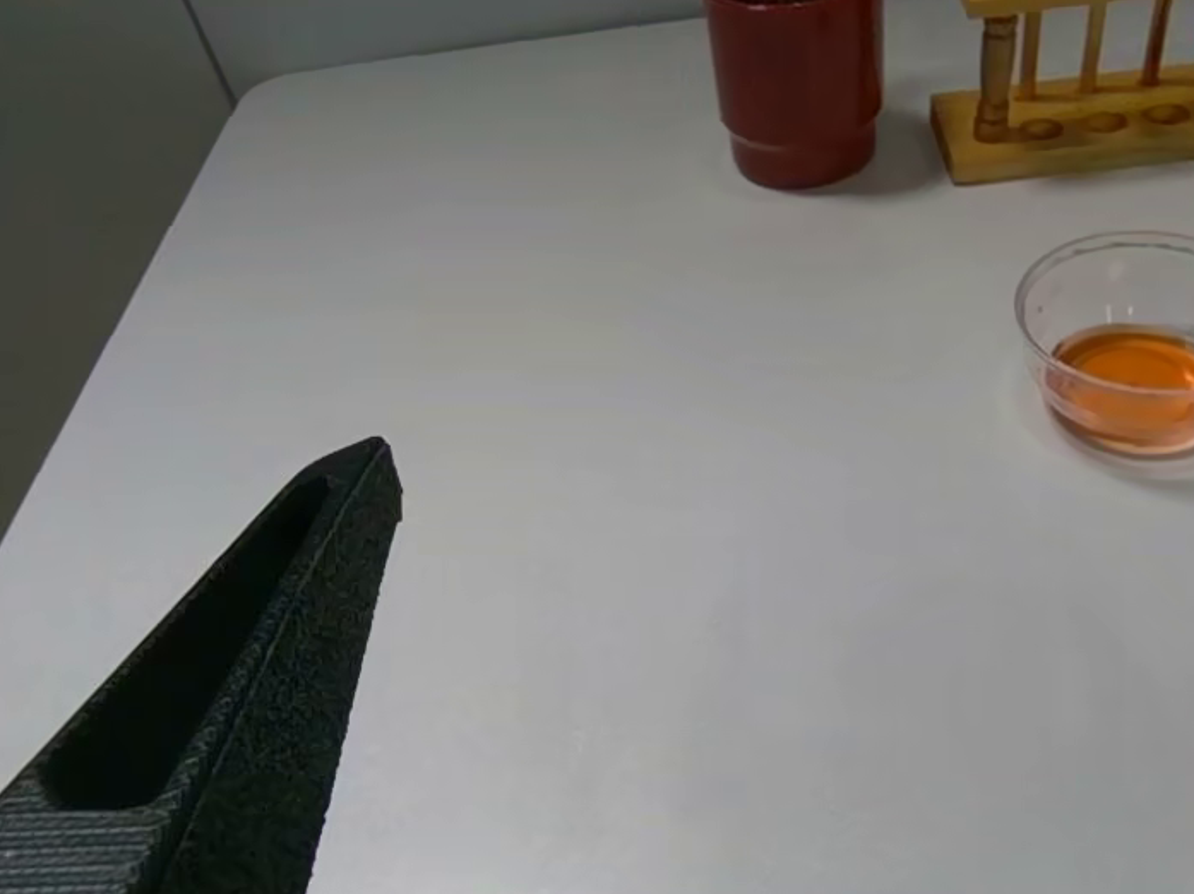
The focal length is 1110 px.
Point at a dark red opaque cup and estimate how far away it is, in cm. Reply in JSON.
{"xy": [795, 48], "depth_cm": 46.7}
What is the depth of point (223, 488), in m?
0.425
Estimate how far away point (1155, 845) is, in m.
0.286
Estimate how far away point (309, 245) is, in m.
0.541
